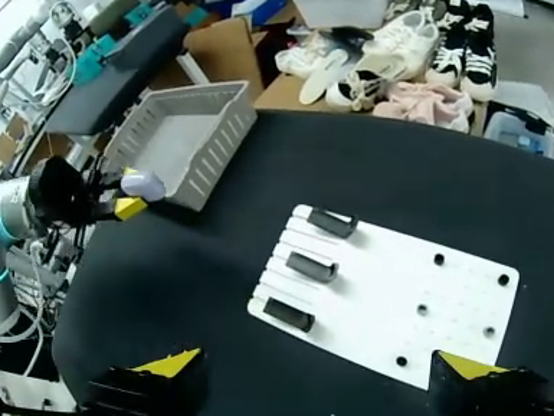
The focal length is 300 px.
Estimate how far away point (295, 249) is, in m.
0.389
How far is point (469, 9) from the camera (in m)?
0.766
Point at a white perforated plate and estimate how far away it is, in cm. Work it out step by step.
Position in the image: (373, 321)
Edge pixels: (362, 365), (402, 234)
Span in pixels = sqrt((402 - 362)^2 + (365 - 234)^2) = 137 px
Physical span ≈ 15.9 cm
Distance = focal length * physical span / span in pixels = 300 * 15.9 / 137 = 34.8 cm
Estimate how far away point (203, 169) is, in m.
0.449
